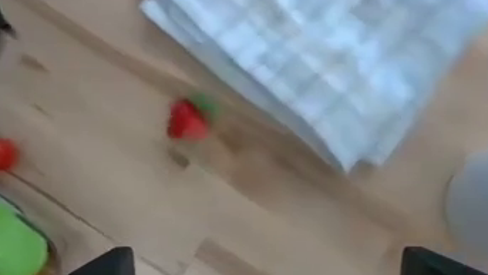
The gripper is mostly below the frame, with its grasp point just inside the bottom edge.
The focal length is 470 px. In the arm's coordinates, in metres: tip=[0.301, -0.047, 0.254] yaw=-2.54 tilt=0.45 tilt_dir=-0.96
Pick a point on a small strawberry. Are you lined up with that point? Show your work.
Small strawberry: pixel (189, 118)
Spot straight below the gripper: (251, 239)
Offset right in the picture: about -0.050 m
Offset up in the picture: about 0.097 m
Picture right, in the arm's axes = (cos(yaw), sin(yaw)) = (cos(-2.54), sin(-2.54)) = (-0.824, -0.566)
Picture up, in the arm's axes = (-sin(yaw), cos(yaw)) = (0.566, -0.824)
Move = offset right * picture right + offset up * picture up = -0.050 * (-0.824, -0.566) + 0.097 * (0.566, -0.824) = (0.096, -0.052) m
Goal = tip + move = (0.301, -0.047) + (0.096, -0.052) = (0.397, -0.099) m
Distance to move = sqrt(0.096^2 + (-0.052)^2) = 0.109 m
Lined up (within 0.02 m)? 0.109 >= 0.02, so no
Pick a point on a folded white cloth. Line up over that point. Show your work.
Folded white cloth: pixel (317, 19)
Spot straight below the gripper: (251, 239)
Offset right in the picture: about 0.053 m
Offset up in the picture: about 0.174 m
Picture right, in the arm's axes = (cos(yaw), sin(yaw)) = (cos(-2.54), sin(-2.54)) = (-0.824, -0.566)
Picture up, in the arm's axes = (-sin(yaw), cos(yaw)) = (0.566, -0.824)
Move = offset right * picture right + offset up * picture up = 0.053 * (-0.824, -0.566) + 0.174 * (0.566, -0.824) = (0.055, -0.173) m
Goal = tip + move = (0.301, -0.047) + (0.055, -0.173) = (0.356, -0.220) m
Distance to move = sqrt(0.055^2 + (-0.173)^2) = 0.182 m
Lined up already (within 0.02 m)? 0.182 >= 0.02, so no
